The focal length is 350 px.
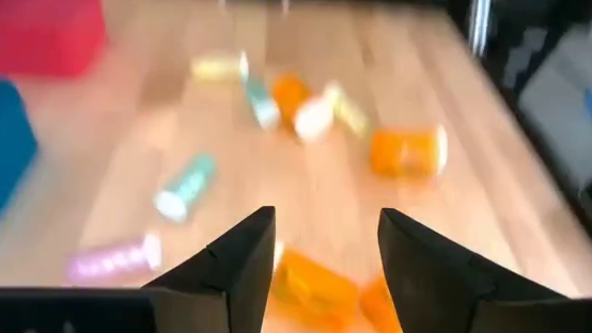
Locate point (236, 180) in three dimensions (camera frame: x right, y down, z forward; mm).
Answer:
(-57, 14, 332)

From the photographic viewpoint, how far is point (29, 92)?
1.226 feet

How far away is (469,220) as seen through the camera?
33.5cm

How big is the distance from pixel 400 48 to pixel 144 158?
0.41m

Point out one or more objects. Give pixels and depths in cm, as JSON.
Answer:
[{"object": "orange bottles", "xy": [315, 287], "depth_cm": 24.1}]

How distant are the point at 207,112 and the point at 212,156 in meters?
0.07

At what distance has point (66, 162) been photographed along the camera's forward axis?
12.63 inches

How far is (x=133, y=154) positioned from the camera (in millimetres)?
337

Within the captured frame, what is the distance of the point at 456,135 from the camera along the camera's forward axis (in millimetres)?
415

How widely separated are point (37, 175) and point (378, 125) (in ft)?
1.15

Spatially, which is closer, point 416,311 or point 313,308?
point 416,311

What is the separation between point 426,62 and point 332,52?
0.14m

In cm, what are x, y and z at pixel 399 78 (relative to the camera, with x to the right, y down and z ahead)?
(14.3, -12.3, 47.9)

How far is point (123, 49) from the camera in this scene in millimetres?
443

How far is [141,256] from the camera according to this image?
9.98 inches

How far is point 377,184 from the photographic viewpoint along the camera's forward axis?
350 millimetres

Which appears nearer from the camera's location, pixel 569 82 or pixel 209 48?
pixel 209 48
